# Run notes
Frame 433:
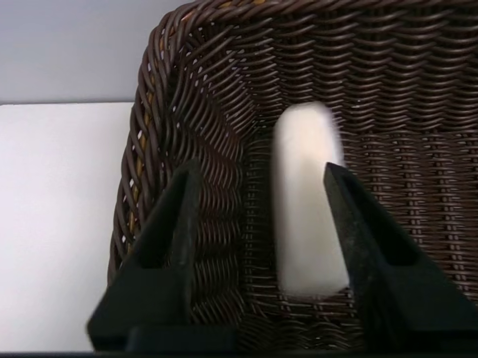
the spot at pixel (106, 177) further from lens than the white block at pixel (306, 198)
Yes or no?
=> Yes.
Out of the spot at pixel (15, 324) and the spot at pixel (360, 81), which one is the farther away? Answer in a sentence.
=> Seen from the camera, of the spot at pixel (15, 324) and the spot at pixel (360, 81) the further one is the spot at pixel (15, 324).
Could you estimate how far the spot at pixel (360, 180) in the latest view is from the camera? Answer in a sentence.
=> The z-distance from the camera to the spot at pixel (360, 180) in the latest view is 8.4 in.
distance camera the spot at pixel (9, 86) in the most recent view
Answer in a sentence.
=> The spot at pixel (9, 86) in the most recent view sits 10.5 in from the camera.
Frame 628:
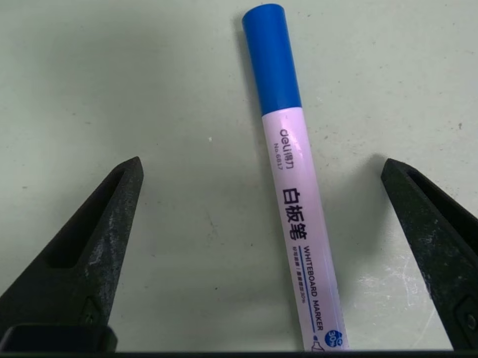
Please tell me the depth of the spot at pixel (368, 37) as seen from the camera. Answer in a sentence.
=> Seen from the camera, the spot at pixel (368, 37) lies at a depth of 4.9 in.
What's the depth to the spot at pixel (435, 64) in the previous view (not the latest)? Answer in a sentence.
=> From where the picture was taken, the spot at pixel (435, 64) in the previous view (not the latest) is about 6.7 in away.
